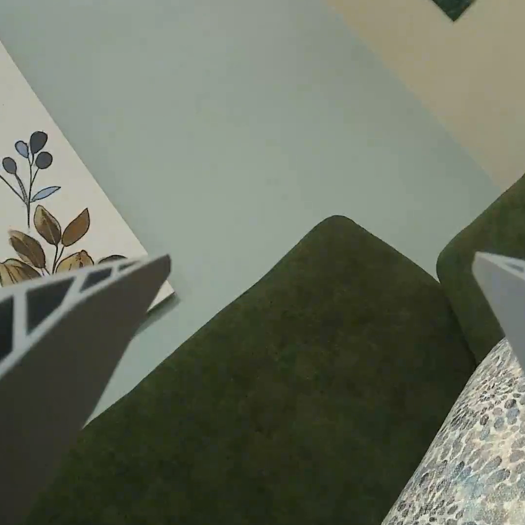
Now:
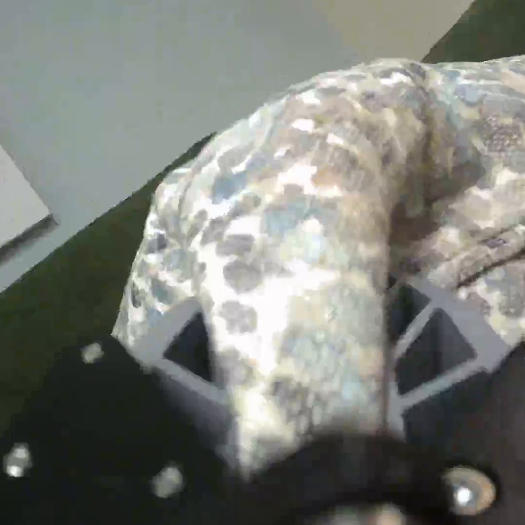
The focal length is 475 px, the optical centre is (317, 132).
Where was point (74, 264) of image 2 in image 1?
[219, 350]
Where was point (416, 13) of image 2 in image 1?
[502, 86]
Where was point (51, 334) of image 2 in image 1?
[205, 417]
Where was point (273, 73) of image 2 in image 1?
[365, 149]
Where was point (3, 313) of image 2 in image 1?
[159, 397]
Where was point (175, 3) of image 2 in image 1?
[274, 86]
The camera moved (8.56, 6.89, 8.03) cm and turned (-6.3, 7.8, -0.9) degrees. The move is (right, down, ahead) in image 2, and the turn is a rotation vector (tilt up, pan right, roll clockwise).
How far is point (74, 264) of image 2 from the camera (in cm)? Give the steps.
In image 1: (219, 350)
Lens distortion: too large to triangulate
Depth ≈ 63.5 cm
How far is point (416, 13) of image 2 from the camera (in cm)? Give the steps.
In image 1: (502, 86)
Lens distortion: small
Without the rotation = (502, 86) rotated by (6.3, -7.8, 0.9) degrees = (434, 38)
Disparity in y = 38 − 13 = 25 px
Pixels from centre = 38 − 132 = -94 px
Depth = (focal length × move down − pixels from centre × move ahead) ÷ disparity = (475 × 6.89 − (-94) × 8.03) ÷ 25 = (3272.75 − (-754.82)) ÷ 25 = 4027.57 ÷ 25 = 161.1 cm
